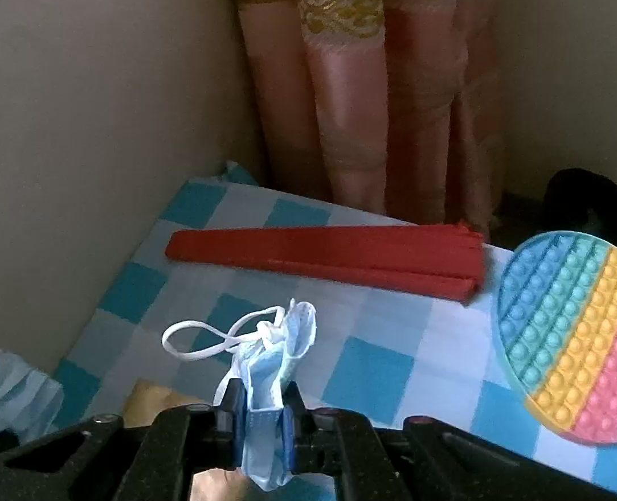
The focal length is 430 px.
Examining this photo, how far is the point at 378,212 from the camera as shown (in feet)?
1.575

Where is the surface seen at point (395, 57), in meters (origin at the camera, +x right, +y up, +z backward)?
(0.094, 0.203, -0.407)

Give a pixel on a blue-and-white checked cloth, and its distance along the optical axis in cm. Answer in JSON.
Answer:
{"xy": [369, 375], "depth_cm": 29.1}

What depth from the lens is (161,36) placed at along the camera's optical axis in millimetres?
335

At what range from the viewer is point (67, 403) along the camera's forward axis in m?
0.289

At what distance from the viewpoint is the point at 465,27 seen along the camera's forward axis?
1.640ft

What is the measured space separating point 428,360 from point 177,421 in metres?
0.239

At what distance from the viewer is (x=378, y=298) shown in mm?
330

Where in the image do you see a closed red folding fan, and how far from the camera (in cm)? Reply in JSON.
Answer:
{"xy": [323, 255], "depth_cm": 34.1}

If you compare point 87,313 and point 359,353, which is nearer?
point 359,353

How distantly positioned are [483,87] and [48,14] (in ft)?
2.429

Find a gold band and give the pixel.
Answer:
(335, 5)

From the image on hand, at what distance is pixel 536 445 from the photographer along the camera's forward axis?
0.796ft

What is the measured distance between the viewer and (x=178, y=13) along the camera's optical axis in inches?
13.58

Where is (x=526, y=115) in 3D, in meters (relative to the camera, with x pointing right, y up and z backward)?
(0.505, 0.318, -0.852)

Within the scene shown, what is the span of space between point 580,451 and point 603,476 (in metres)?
0.030

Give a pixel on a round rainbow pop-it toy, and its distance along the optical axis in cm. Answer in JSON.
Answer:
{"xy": [591, 335], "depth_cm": 27.9}

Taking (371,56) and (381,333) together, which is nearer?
(381,333)

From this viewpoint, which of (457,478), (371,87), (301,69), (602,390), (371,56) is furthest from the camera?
(301,69)

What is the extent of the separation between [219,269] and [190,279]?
0.027m

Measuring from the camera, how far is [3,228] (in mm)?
236
